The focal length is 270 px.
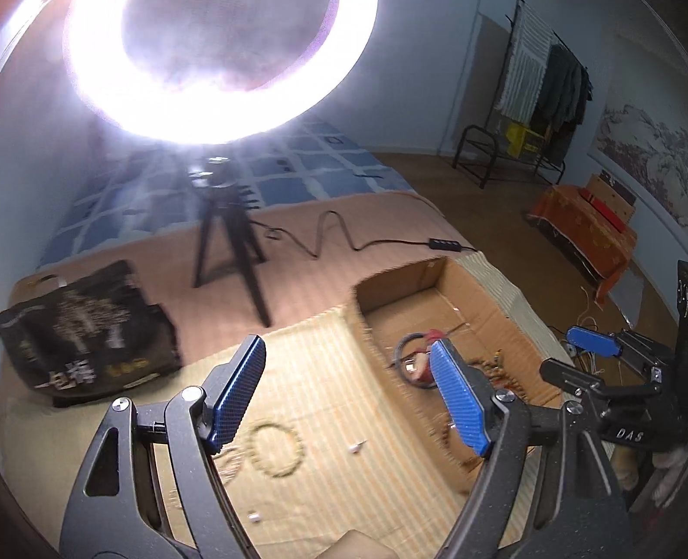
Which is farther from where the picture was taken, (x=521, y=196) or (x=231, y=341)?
(x=521, y=196)

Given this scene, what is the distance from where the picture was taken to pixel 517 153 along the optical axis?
155.6cm

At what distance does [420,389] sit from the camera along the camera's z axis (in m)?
0.28

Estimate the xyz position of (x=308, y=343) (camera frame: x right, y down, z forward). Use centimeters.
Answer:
(-4.2, 7.5, 30.7)

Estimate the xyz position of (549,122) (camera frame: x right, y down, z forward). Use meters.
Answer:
(1.652, -1.240, 1.373)

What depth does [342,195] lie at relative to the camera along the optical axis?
0.57 m

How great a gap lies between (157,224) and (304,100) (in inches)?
15.86

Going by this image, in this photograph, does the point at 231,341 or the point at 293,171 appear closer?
the point at 231,341

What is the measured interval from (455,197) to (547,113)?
1.23m

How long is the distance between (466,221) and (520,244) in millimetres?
337

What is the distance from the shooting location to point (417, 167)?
162.0 centimetres

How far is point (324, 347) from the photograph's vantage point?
30.6cm

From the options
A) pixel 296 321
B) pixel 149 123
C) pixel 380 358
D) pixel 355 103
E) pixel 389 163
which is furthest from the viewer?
pixel 389 163

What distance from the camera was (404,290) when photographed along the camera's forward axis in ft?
1.17

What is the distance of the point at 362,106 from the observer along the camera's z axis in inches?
55.84

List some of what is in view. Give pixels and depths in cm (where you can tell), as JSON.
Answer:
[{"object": "black bag", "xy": [89, 335]}, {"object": "cream bracelet", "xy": [277, 450]}, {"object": "box", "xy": [431, 292], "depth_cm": 38.1}]

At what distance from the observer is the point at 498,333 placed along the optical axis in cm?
30.4

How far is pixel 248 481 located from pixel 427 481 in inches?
6.94
